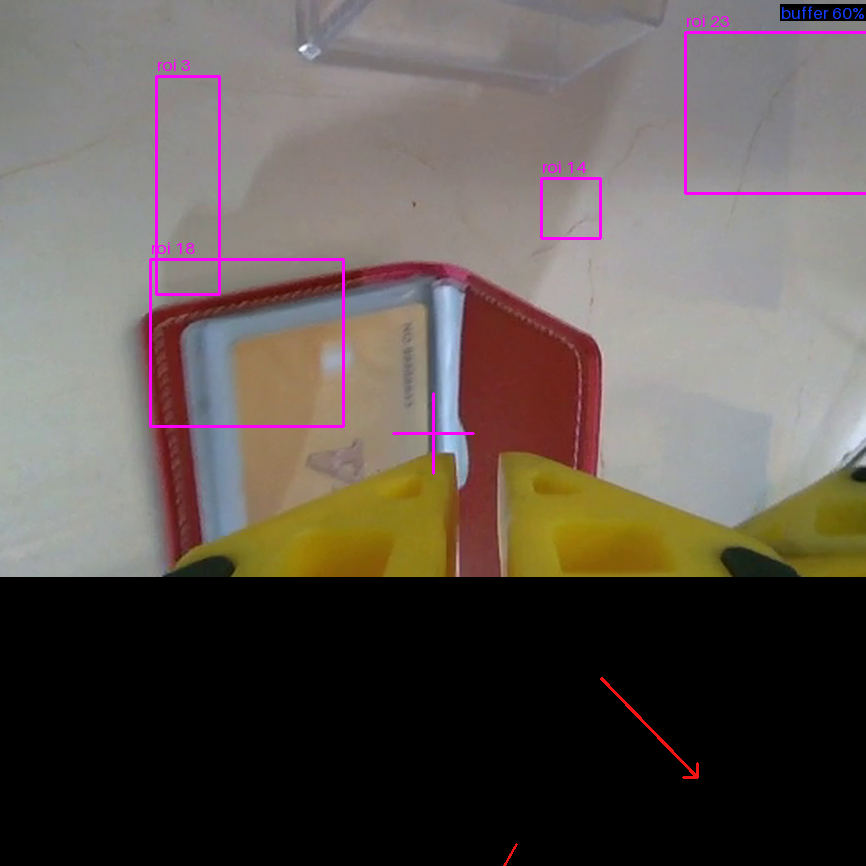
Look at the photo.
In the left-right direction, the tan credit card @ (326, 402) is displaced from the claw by 0.04 m to the left.
